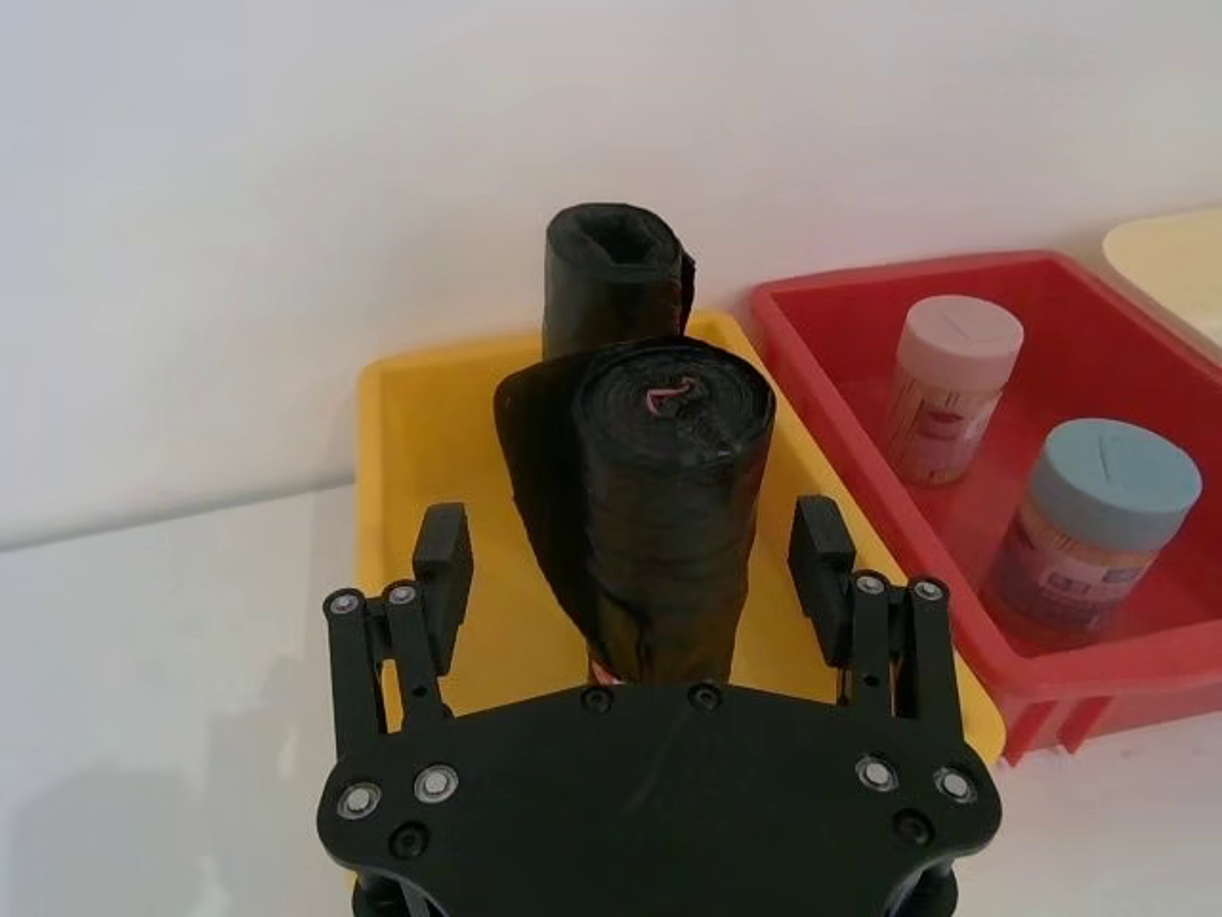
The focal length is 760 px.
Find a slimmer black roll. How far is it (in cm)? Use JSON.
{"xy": [655, 428], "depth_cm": 16.4}
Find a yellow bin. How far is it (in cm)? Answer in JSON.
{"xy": [430, 449], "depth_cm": 38.2}
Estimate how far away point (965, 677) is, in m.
0.220
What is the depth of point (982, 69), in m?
0.350
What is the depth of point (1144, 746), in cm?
27.6
